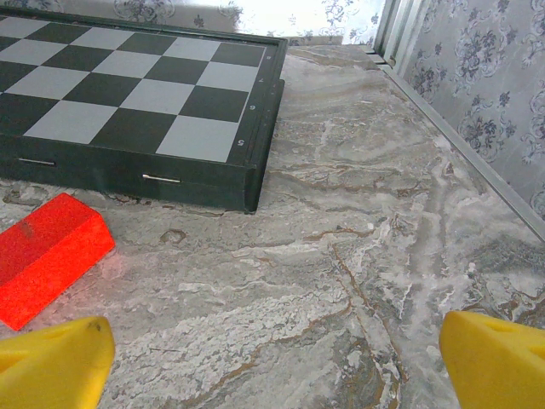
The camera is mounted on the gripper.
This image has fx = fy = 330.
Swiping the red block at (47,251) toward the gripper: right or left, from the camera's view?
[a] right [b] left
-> [a] right
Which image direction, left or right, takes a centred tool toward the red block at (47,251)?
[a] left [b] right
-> [a] left
